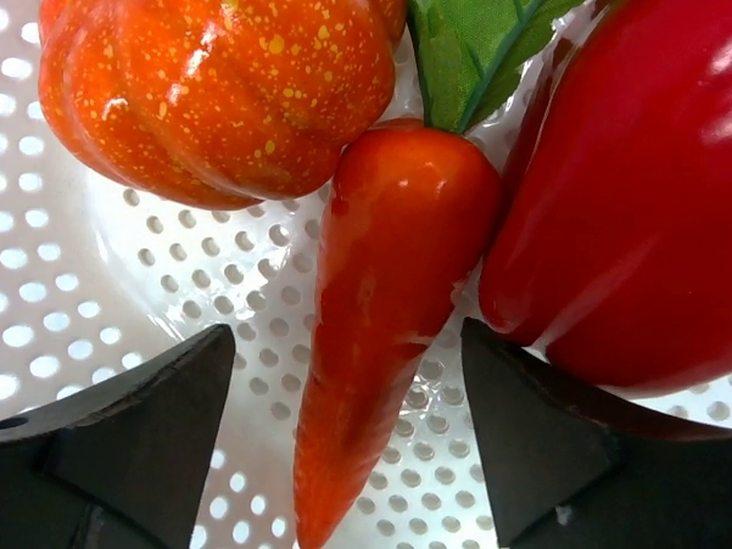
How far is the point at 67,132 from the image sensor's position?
93 mm

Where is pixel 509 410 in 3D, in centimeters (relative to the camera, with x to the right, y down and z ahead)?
(3.1, 2.9, 10.3)

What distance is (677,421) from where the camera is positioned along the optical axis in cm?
7.4

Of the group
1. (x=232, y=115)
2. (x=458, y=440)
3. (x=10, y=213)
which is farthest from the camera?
(x=458, y=440)

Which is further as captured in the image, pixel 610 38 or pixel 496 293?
pixel 496 293

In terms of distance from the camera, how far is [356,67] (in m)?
0.088

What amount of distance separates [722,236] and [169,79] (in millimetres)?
92

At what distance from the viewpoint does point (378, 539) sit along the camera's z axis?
0.586 ft

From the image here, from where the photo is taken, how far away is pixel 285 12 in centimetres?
7.7

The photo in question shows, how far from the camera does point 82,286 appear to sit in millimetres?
156

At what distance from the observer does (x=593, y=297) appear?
3.56 inches

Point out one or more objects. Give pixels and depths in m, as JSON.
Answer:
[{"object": "white perforated basket", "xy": [44, 257], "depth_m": 0.149}, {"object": "glossy red plastic pepper", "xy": [629, 196], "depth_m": 0.079}, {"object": "red-orange plastic carrot", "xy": [385, 293], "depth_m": 0.118}, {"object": "orange round plastic fruit", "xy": [216, 76], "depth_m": 0.079}]

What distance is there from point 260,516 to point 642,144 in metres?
0.156

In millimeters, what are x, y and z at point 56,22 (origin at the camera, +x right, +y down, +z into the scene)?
(-60, -49, 91)

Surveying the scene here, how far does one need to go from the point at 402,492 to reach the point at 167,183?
0.441ft

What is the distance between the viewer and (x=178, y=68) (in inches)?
3.05

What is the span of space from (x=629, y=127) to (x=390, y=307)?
6.5 centimetres

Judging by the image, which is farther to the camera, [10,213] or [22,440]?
[10,213]
